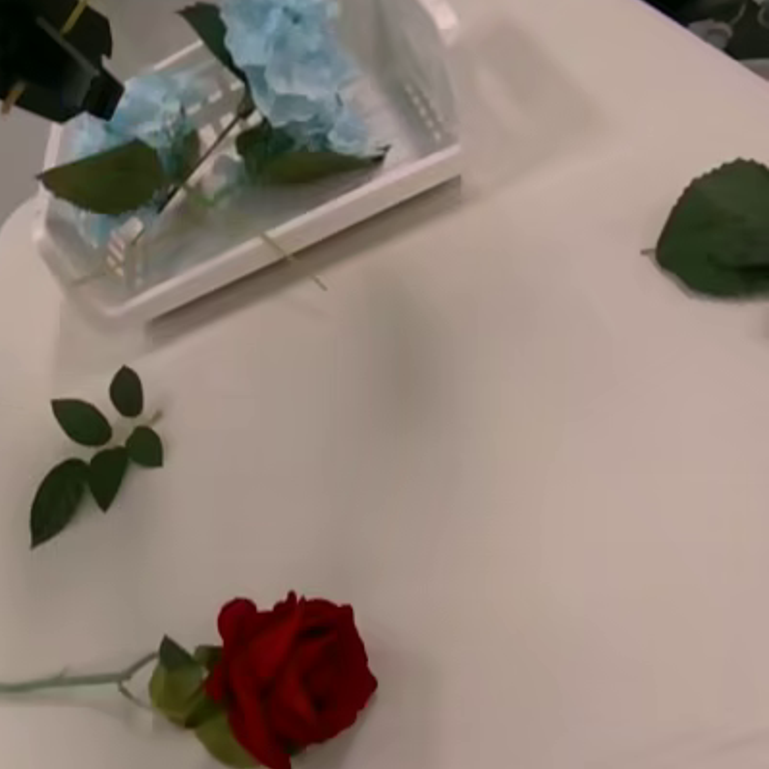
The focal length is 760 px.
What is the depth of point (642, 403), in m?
0.423
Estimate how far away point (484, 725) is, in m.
0.356
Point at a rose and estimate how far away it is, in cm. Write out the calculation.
Location: (282, 681)
Edges: (237, 599), (338, 733)
Size in the image = √((338 - 237)² + (733 - 599)²) = 168 px
Actual size ≈ 8.1 cm
Depth = focal length · actual size / size in the image = 760 · 8.1 / 168 = 36.6 cm
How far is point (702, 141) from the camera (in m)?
0.529
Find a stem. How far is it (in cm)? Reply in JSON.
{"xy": [60, 677], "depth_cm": 48.3}
